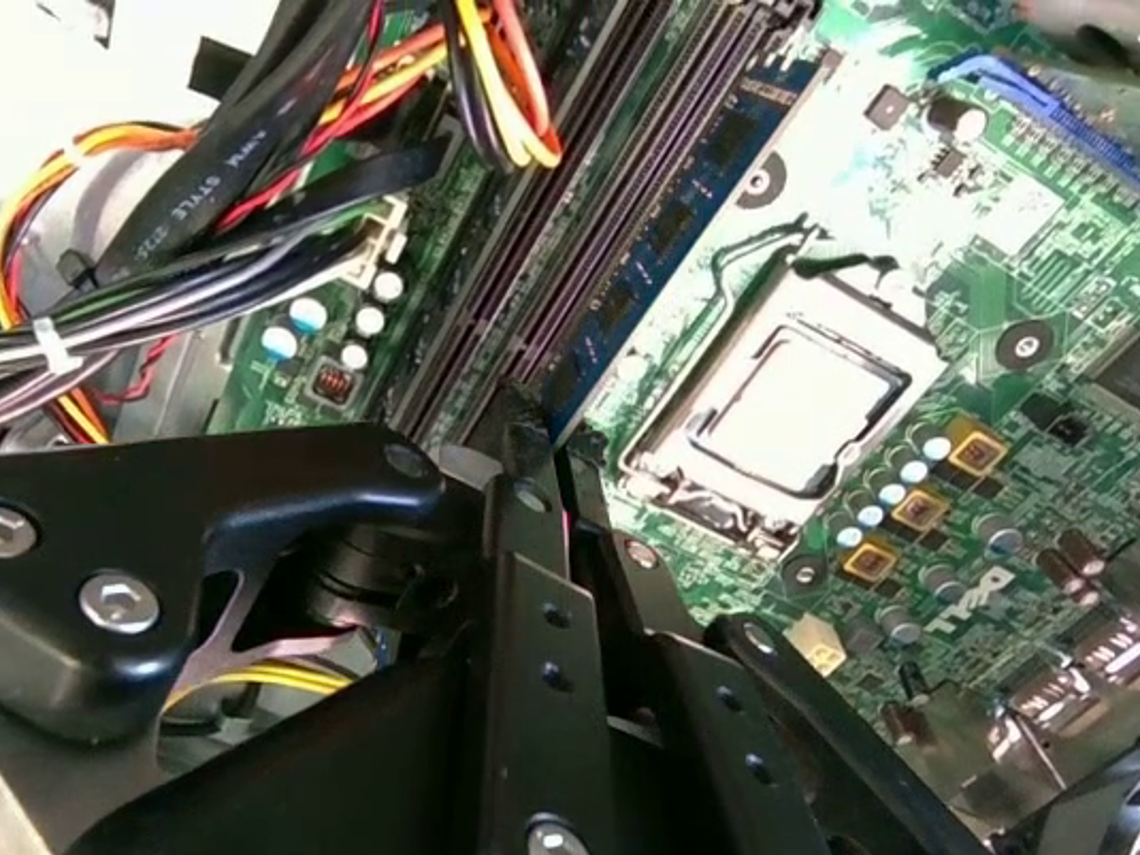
Operator: What's the range from the camera to the CPU socket at (810, 374)? I need it in inches. No need to be exact.
Robot: 7 inches
